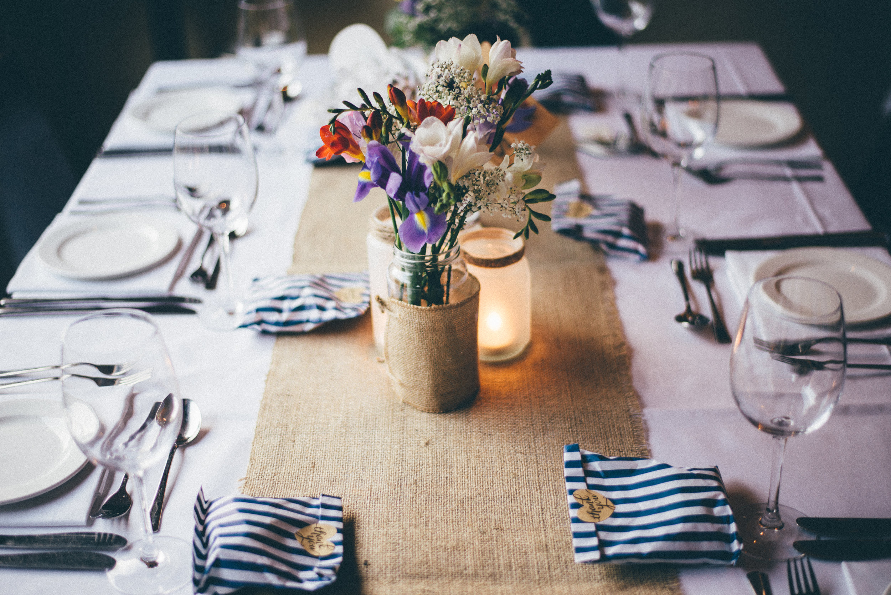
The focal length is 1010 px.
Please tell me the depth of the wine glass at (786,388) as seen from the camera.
about 753 millimeters
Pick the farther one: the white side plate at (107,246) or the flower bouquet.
the white side plate
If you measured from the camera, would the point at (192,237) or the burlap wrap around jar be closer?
the burlap wrap around jar
